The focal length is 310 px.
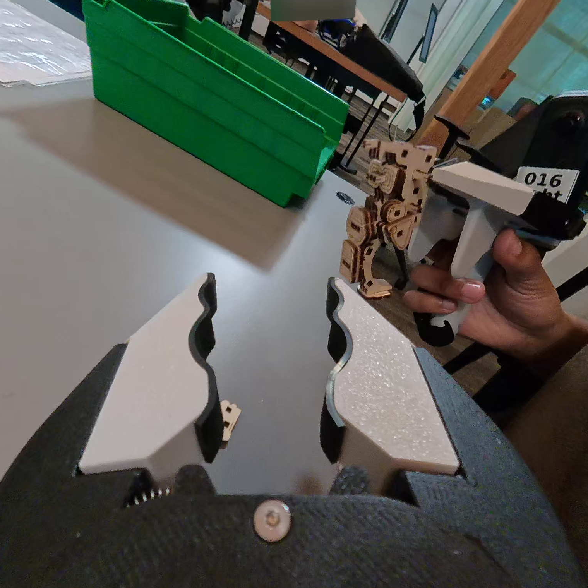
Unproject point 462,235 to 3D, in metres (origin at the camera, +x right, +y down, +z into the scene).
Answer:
(0.099, -0.034, 0.193)

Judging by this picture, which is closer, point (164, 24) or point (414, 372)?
point (414, 372)

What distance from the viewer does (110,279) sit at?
0.213m

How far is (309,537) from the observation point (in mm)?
47

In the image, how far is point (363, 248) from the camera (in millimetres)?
177

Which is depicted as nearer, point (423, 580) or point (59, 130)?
point (423, 580)

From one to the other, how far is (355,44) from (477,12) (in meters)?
4.460

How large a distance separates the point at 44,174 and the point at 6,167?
24 mm

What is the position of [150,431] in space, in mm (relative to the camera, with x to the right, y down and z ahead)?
(-31, 30, 65)

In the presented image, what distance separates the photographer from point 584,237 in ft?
7.772

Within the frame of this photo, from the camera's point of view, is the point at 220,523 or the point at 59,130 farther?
the point at 59,130

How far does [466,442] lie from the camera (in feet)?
0.219

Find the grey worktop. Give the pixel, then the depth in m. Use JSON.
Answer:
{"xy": [26, 258], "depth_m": 0.194}

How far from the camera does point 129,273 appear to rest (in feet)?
0.734

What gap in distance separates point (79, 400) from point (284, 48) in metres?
1.858

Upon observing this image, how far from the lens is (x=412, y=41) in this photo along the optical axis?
4.690 m

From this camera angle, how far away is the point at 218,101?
13.28 inches

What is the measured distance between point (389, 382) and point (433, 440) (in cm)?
1.7
